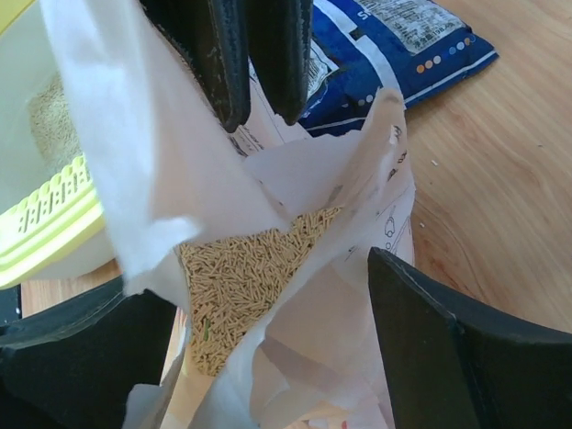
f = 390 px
- Check whether the distance from the camera to pixel [353, 28] is below 10cm.
[A] No
[B] Yes
- A
- How far back from the lens is pixel [519, 208]?
[A] 18cm
[B] 25cm
- B
- Kindly provide the distance between pixel [89, 322] and pixel [353, 28].
[A] 41cm
[B] 93cm
[C] 62cm
[D] 28cm
- D
- how far away is pixel [108, 324] from the camera in this shot
[A] 5cm
[B] 9cm
- B
- Does pixel [81, 178] sit beyond the 65cm mark from the camera?
[A] No
[B] Yes
- A
- Tell me which of pixel [89, 322] and pixel [65, 208] is more distant from the lens.
[A] pixel [65, 208]
[B] pixel [89, 322]
- A
